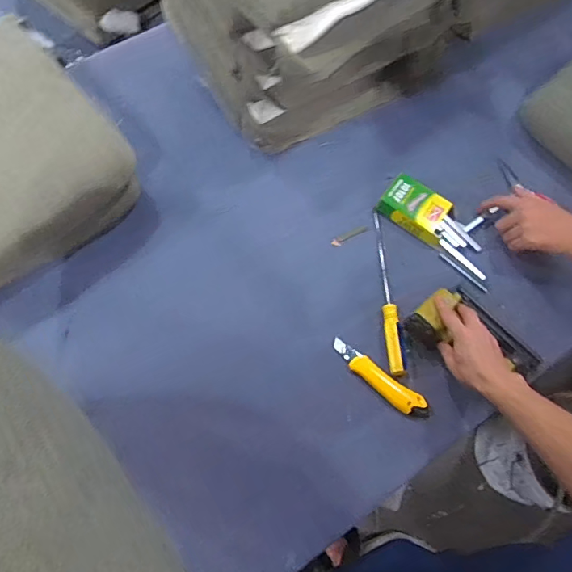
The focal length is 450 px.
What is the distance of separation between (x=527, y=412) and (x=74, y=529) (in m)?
0.499

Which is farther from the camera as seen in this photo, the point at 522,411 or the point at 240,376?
the point at 240,376

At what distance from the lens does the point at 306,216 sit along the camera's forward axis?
828mm

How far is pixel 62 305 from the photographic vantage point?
74.2 centimetres

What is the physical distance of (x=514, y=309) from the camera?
2.553 ft

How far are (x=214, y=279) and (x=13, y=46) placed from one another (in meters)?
0.548

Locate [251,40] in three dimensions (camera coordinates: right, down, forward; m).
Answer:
(-0.057, -0.408, 0.754)

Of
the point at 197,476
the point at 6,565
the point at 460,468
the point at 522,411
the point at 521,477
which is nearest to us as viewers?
the point at 6,565

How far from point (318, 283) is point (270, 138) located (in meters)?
0.311

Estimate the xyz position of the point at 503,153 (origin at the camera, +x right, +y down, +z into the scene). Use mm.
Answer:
(415, -252, 863)

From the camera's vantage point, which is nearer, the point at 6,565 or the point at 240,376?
the point at 6,565

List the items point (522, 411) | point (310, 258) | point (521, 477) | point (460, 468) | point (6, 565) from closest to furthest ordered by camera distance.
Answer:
1. point (6, 565)
2. point (522, 411)
3. point (310, 258)
4. point (521, 477)
5. point (460, 468)

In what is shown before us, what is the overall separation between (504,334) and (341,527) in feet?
1.261

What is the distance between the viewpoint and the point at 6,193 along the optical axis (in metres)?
0.681

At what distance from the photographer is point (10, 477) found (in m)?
0.320

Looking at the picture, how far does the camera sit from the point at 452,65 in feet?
3.178

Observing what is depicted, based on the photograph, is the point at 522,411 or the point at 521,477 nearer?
the point at 522,411

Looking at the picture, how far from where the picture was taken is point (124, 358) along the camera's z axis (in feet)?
2.338

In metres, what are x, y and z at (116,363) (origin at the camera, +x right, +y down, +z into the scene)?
(-0.264, 0.120, 0.707)

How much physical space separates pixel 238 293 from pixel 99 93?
528 millimetres

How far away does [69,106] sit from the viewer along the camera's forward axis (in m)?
0.719

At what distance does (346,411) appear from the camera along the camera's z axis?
700mm

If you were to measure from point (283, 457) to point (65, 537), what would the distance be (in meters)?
0.396
